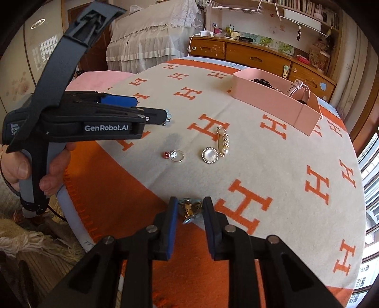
### how much further is the pearl safety-pin brooch @ (221, 141) than the spot at (149, 176) from the cam
around 0.026 m

### how much further is the pink tray @ (272, 105) than the red stone @ (175, 155) from the cam
around 0.044 m

### how much further is the spot at (243, 135) than the spot at (94, 110) from the cam
around 0.105 m

### how much further is the spot at (167, 178) than the spot at (135, 134) from the cam
around 0.038 m

### please estimate depth for the spot at (101, 228)
around 0.112 m

